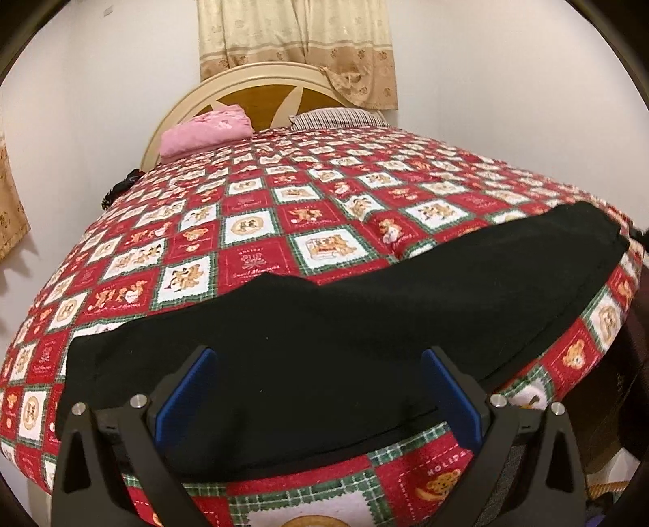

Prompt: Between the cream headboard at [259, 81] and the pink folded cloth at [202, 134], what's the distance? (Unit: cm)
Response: 62.5

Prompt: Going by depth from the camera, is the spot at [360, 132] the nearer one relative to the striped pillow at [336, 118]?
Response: Yep.

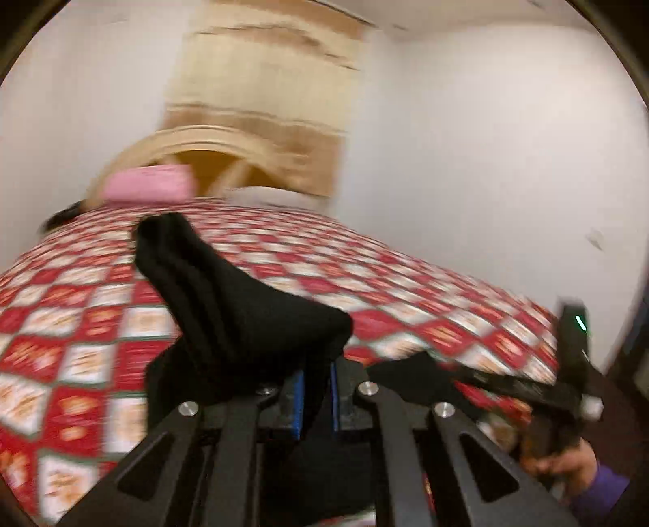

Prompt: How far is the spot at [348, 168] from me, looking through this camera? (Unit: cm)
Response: 203.3

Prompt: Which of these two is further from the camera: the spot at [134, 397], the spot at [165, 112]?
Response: spot at [165, 112]

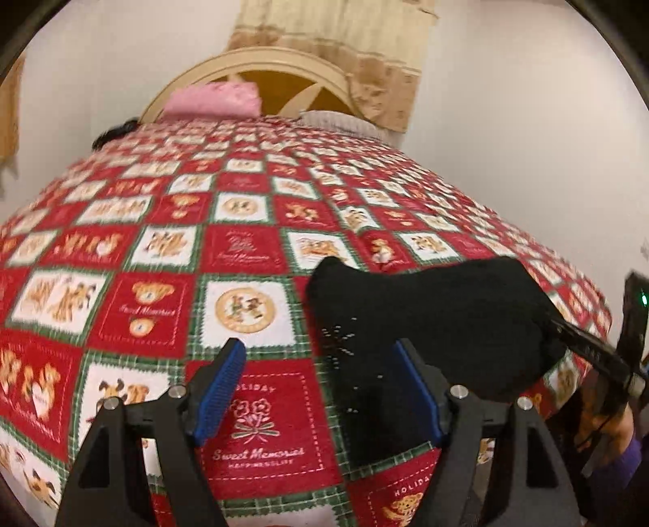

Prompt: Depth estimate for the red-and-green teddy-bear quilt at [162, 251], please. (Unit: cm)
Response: 23.5

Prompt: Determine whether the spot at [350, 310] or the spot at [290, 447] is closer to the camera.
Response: spot at [290, 447]

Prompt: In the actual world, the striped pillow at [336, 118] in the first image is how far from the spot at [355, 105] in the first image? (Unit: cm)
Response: 36.2

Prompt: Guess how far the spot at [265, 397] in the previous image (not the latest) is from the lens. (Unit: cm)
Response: 6.4

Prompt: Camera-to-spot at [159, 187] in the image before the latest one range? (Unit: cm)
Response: 114.9

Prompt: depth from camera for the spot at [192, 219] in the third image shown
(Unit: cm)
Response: 29.3

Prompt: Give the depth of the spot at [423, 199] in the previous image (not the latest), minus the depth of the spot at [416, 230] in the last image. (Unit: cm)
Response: 125.1

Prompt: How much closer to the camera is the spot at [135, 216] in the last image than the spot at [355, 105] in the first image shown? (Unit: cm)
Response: 124.3

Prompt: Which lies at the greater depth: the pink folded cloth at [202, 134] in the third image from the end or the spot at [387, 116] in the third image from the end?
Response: spot at [387, 116] in the third image from the end

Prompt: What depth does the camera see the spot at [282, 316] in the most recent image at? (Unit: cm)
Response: 20.7

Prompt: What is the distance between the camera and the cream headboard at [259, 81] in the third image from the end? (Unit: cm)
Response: 129.8

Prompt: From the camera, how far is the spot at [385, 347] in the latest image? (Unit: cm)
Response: 16.4

